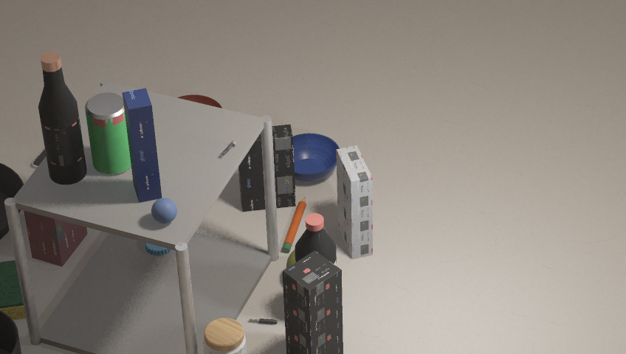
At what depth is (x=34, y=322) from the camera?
2915 millimetres

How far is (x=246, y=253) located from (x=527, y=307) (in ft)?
1.650

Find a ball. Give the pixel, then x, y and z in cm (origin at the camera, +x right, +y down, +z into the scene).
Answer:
(164, 210), at (-22.7, 5.1, 267.3)

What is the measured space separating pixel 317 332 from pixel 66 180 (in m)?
0.472

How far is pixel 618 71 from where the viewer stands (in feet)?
11.407

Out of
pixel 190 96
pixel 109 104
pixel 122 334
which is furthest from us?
pixel 190 96

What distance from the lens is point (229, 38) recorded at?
11.791 feet

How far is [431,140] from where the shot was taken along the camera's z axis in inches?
131.12

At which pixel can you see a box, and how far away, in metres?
[354,201], 3.000 metres

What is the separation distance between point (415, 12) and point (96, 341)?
43.51 inches

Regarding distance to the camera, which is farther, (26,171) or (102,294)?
(26,171)

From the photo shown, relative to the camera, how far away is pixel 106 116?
8.894 ft

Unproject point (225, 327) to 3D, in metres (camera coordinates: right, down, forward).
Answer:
(-0.139, 0.238, 2.771)

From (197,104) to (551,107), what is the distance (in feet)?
2.656

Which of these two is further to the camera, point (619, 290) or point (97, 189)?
point (619, 290)

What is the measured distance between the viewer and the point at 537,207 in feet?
10.429

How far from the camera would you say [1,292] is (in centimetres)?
299.2

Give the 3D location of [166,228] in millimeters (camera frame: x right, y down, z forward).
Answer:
(-226, 79, 2692)

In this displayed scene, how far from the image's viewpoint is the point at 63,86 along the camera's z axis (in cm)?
267.7
